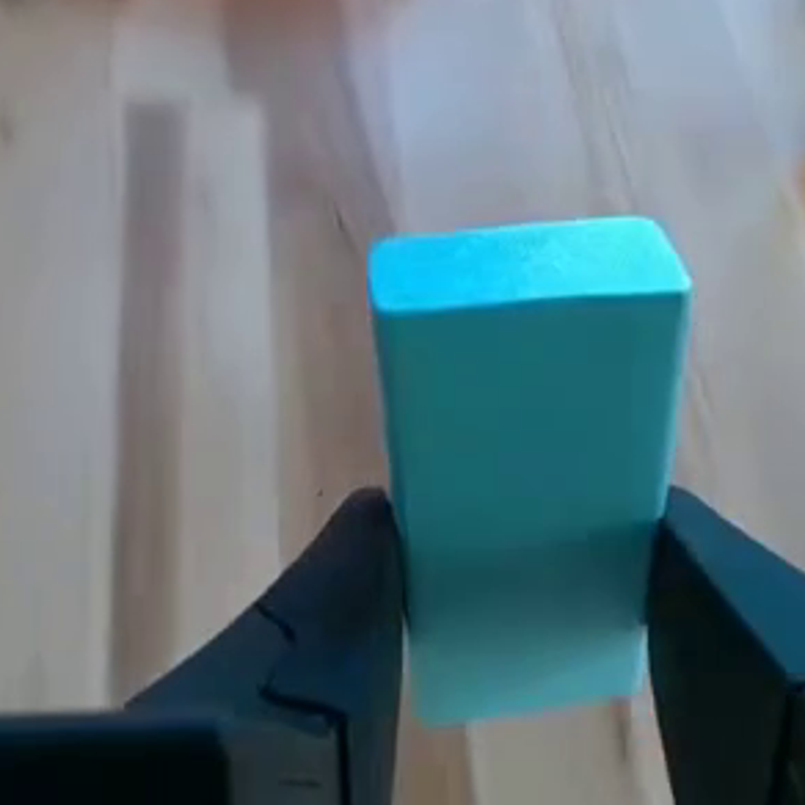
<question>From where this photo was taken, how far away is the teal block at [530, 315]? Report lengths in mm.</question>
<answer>Roughly 80mm.</answer>
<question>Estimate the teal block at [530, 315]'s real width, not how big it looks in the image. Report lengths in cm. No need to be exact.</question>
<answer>Roughly 3cm.</answer>
